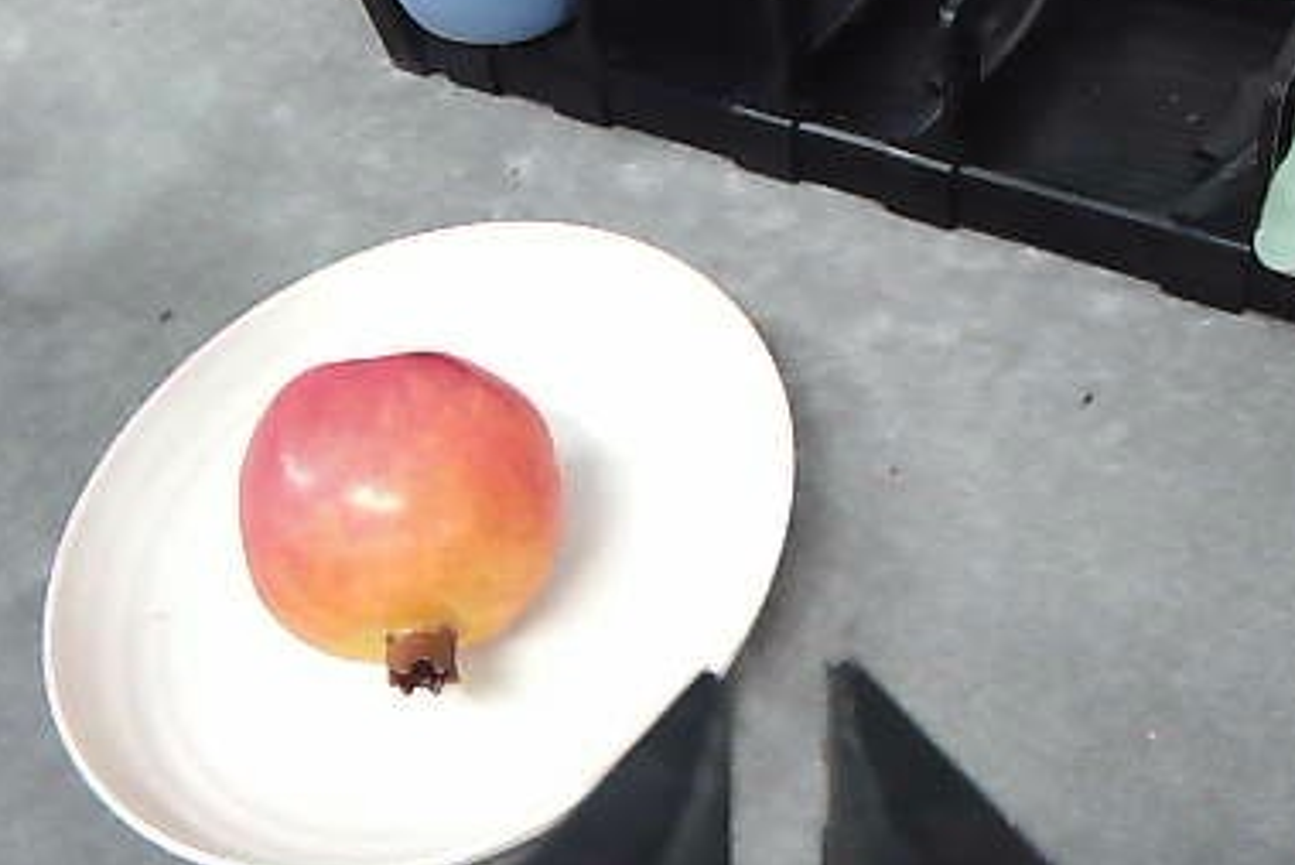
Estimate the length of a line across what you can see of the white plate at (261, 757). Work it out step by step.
Actual span ~ 20.2 cm
Edge pixels: (121, 815), (711, 285)
Span in the image = sqrt((711 - 121)**2 + (815 - 285)**2) = 793 px
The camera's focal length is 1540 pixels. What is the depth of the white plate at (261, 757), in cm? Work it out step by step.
Distance from the camera = focal length * actual span / span in the image = 1540 * 20.2 / 793 = 39.2 cm
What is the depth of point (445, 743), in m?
0.38
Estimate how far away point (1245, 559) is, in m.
0.38
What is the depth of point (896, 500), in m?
0.41
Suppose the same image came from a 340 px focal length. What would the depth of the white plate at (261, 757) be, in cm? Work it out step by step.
Distance from the camera = focal length * actual span / span in the image = 340 * 20.2 / 793 = 8.7 cm
